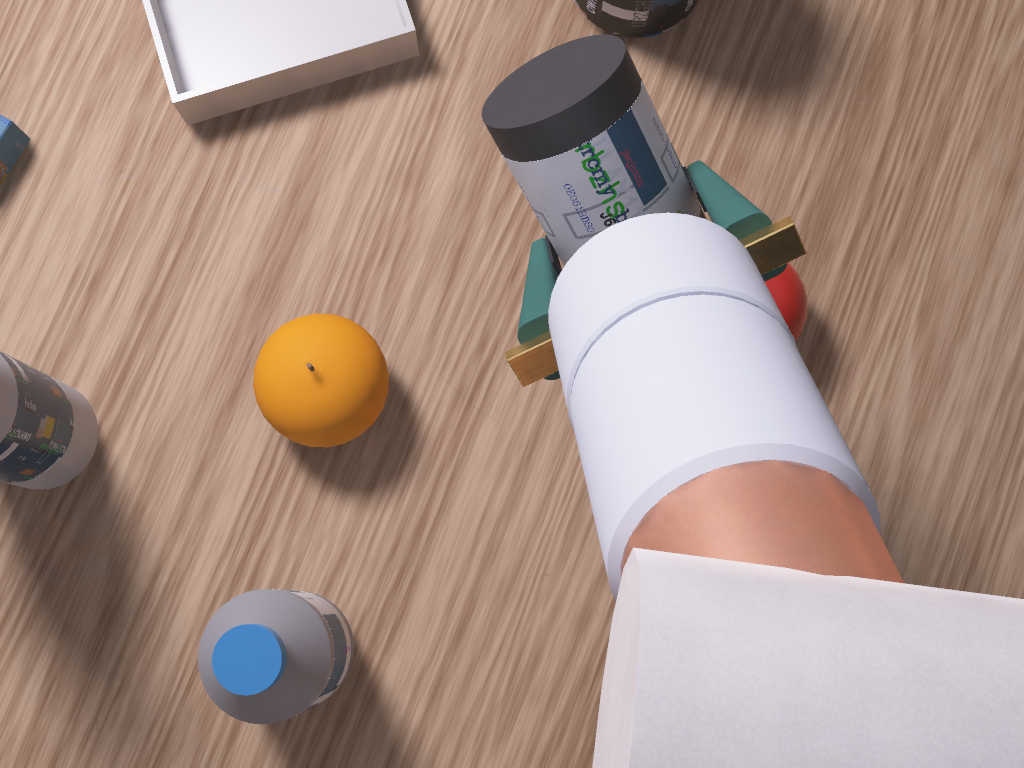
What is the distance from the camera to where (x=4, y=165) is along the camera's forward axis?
0.71 metres

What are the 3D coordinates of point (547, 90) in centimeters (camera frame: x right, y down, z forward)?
(1.3, -10.8, 46.8)

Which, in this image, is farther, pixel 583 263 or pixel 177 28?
pixel 177 28

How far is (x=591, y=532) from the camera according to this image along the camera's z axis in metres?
0.69

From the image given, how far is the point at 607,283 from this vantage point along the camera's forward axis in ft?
1.31

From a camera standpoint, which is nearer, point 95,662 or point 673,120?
point 95,662

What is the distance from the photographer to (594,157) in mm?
460

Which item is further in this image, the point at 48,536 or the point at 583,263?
the point at 48,536

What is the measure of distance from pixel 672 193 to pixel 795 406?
0.543 ft

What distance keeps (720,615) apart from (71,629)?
1.678 feet

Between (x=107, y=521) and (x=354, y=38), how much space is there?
12.00 inches

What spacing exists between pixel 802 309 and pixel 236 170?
1.062 feet

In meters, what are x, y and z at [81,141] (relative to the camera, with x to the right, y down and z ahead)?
(-0.245, -0.138, 0.724)

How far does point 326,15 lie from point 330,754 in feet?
1.35

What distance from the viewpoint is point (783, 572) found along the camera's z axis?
280mm

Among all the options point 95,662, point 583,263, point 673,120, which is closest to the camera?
point 583,263

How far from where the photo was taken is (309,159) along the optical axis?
2.370ft

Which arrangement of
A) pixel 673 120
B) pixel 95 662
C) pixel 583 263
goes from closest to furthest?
pixel 583 263, pixel 95 662, pixel 673 120

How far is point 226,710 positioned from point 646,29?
1.408 ft

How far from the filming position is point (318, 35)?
732 millimetres

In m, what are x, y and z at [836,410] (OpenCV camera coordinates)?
(0.178, 0.015, 0.699)

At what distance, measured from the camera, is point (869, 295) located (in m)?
0.71

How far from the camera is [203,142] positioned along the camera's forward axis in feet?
2.38
